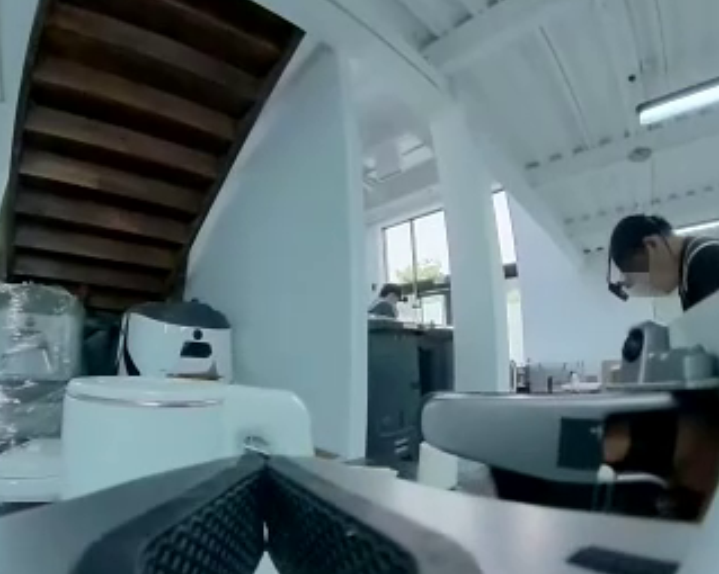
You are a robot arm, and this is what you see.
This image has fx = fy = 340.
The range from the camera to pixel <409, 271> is 4.45 m.
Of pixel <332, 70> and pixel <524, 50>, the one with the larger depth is pixel <524, 50>.
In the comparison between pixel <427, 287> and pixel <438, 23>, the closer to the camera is pixel <438, 23>.
